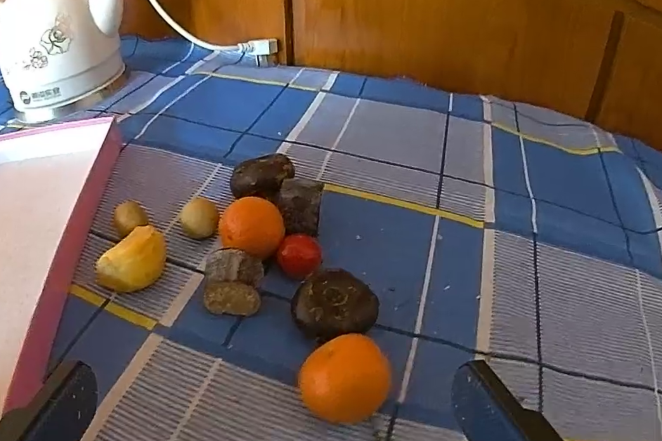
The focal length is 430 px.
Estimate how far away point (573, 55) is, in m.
0.380
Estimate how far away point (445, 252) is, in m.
0.274
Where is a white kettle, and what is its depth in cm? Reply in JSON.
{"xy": [57, 55], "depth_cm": 39.7}
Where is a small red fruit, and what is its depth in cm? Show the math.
Pixel: (300, 255)
Endpoints: (283, 270), (314, 239)
Span in the image = √((314 − 283)² + (270 − 239)²) = 44 px
Physical span ≈ 2.6 cm
Distance = focal length × physical span ÷ span in the image = 430 × 2.6 ÷ 44 = 25.4 cm
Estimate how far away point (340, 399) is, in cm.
17.5
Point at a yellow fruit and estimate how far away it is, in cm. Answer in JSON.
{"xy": [132, 265], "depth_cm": 24.1}
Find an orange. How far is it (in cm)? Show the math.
Pixel: (346, 376)
Endpoints: (306, 407), (384, 355)
Span in the image = √((384 − 306)² + (407 − 355)²) = 94 px
Physical span ≈ 4.2 cm
Distance = focal length × physical span ÷ span in the image = 430 × 4.2 ÷ 94 = 19.2 cm
